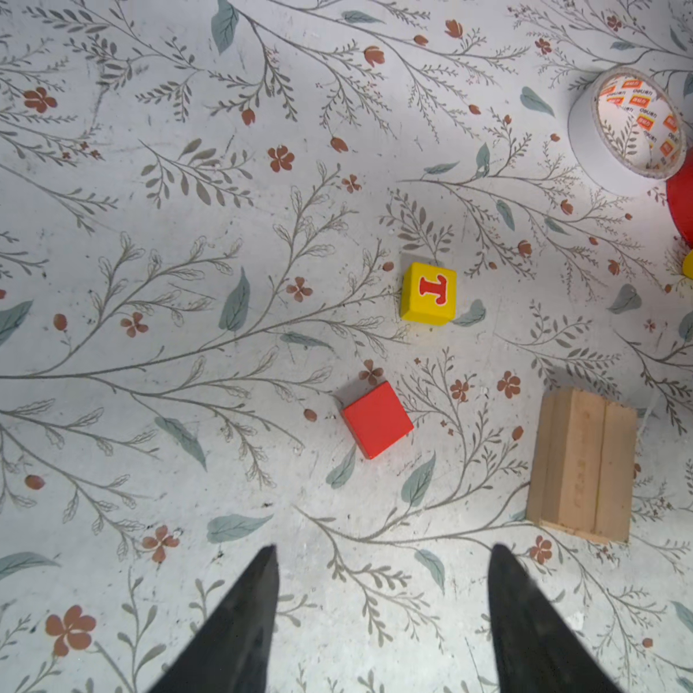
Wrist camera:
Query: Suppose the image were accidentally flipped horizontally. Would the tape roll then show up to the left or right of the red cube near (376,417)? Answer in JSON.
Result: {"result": "left"}
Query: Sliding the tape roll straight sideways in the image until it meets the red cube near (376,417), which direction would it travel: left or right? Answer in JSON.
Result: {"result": "left"}
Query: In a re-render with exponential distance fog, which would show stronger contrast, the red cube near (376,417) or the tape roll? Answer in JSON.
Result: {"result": "the red cube"}
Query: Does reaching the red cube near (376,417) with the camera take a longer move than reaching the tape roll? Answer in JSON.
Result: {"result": "no"}
